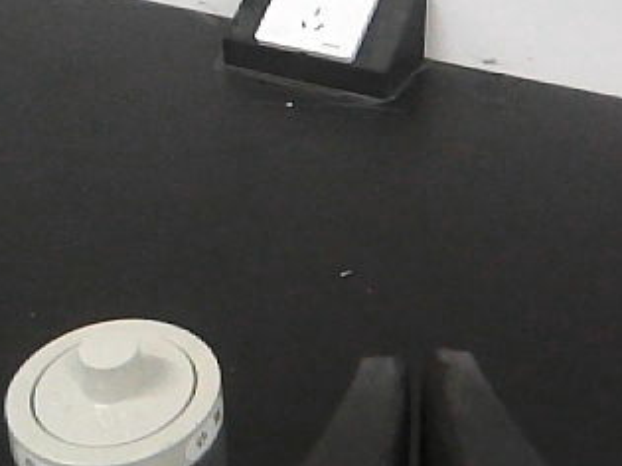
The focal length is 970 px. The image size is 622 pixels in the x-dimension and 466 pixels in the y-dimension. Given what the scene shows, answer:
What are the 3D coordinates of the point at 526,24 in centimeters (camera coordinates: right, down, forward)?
(17.6, -17.2, 77.8)

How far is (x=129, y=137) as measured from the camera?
2.363 feet

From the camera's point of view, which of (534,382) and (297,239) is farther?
(297,239)

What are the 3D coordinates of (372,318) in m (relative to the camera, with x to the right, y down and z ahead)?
(0.035, 0.049, 0.550)

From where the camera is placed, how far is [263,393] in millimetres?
502

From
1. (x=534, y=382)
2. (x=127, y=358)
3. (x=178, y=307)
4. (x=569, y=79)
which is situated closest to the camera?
(x=127, y=358)

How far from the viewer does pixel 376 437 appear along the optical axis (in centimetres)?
9.5

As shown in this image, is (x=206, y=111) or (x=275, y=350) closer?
(x=275, y=350)

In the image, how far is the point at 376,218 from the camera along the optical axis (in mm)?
634

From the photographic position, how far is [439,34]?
81.8cm

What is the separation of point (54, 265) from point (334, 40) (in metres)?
0.30

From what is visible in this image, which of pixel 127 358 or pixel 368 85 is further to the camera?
pixel 368 85

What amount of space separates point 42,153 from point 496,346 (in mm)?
357

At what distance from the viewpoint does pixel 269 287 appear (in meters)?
0.57

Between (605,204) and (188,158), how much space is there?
292 mm

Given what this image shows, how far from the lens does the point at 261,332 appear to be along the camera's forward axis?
54.2 cm

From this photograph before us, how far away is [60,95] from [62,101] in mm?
11

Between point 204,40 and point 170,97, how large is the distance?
11.2 cm

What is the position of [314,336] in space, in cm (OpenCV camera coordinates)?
(0.2, 5.7, 53.8)

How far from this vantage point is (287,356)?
1.723 feet

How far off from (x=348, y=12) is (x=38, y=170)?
0.27m

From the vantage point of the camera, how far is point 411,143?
71.3cm

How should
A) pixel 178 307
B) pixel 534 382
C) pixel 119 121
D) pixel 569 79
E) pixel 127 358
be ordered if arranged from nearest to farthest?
pixel 127 358, pixel 534 382, pixel 178 307, pixel 119 121, pixel 569 79
